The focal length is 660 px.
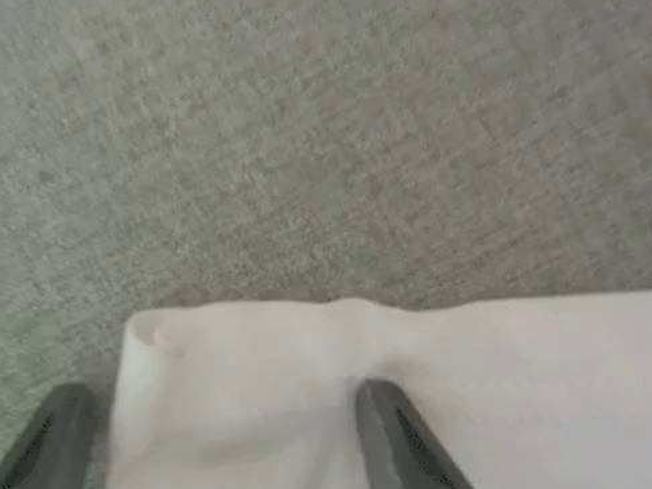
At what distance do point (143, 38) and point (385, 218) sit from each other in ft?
0.160

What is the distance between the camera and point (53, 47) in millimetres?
108

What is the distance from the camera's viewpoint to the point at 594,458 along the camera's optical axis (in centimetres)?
9.6

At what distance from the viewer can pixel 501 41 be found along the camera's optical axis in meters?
0.116

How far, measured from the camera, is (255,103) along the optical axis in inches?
4.37

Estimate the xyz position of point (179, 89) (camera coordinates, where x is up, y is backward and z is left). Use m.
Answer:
(0.025, -0.110, 0.024)

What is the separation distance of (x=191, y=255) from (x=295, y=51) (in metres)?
0.037

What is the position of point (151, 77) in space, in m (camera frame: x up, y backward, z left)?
(0.027, -0.109, 0.028)

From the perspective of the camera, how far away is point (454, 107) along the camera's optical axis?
0.375ft

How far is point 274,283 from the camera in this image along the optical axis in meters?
0.109

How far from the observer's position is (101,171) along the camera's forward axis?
107mm

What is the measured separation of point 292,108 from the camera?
11.2 centimetres

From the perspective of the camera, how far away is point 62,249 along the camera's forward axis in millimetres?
105

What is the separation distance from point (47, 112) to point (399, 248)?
61 mm

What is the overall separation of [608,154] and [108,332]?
0.086 m

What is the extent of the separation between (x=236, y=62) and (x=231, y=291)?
1.45 inches

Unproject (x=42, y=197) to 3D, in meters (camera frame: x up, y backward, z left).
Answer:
(0.008, -0.106, 0.046)
